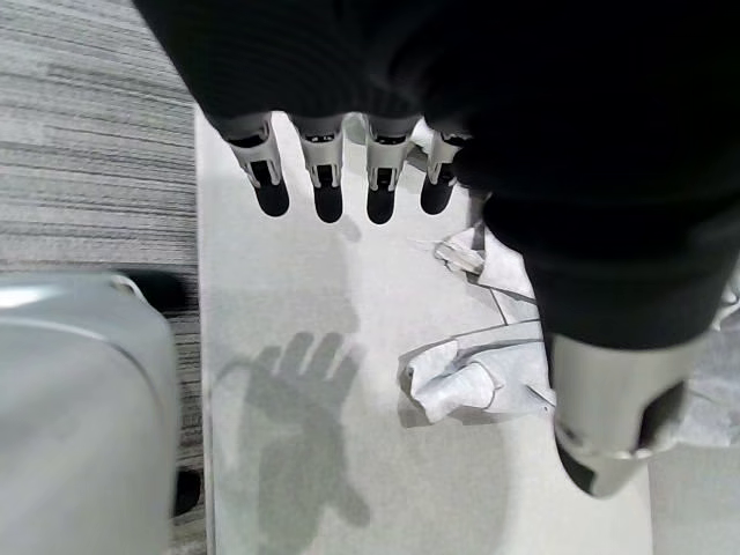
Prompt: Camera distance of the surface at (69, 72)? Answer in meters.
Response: 0.556

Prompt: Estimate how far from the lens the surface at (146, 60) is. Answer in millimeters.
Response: 603

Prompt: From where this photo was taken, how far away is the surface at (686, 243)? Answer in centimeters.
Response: 5.0

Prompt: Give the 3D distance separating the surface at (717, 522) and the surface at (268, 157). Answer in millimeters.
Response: 641

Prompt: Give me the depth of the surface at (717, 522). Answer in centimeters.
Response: 43.6

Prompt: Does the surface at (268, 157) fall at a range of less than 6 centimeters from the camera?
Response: no

